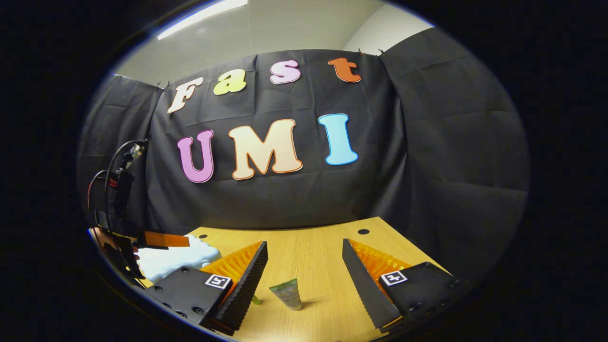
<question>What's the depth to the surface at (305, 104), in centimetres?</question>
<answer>The camera is 73.8 cm from the surface at (305, 104).</answer>
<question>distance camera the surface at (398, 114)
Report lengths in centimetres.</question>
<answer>It's roughly 72.2 cm from the lens.</answer>
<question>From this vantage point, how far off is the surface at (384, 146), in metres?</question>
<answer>The depth is 0.744 m.</answer>
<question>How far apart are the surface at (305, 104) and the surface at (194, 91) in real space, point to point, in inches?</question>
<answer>32.4 in or so.</answer>
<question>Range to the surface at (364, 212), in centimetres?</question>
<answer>That's 78.1 cm.</answer>
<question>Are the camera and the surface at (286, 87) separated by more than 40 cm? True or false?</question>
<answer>true</answer>
